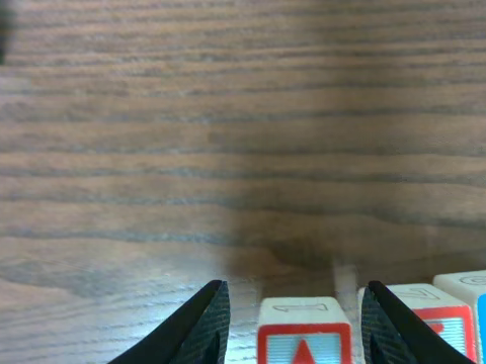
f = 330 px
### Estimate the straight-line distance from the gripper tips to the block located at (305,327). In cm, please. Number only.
1.3

